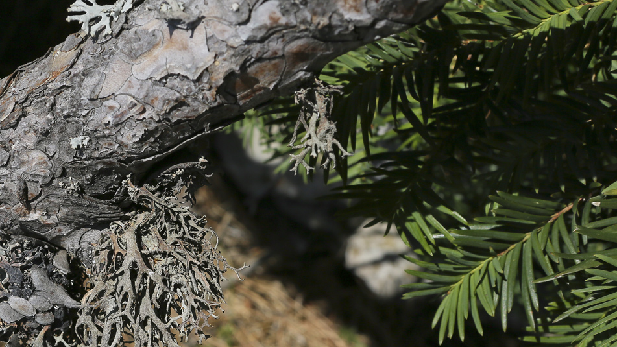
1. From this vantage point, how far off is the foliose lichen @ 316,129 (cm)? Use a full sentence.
The foliose lichen @ 316,129 has a depth from the camera of 22.7 cm.
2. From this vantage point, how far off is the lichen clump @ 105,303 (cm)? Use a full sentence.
The lichen clump @ 105,303 has a depth from the camera of 24.5 cm.
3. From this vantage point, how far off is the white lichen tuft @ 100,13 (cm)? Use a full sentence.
The white lichen tuft @ 100,13 has a depth from the camera of 22.9 cm.
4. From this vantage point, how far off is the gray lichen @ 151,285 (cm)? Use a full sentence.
The gray lichen @ 151,285 has a depth from the camera of 24.7 cm.
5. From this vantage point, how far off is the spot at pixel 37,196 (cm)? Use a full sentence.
The spot at pixel 37,196 has a depth from the camera of 25.2 cm.
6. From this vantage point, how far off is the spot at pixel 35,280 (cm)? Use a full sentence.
The spot at pixel 35,280 has a depth from the camera of 25.5 cm.
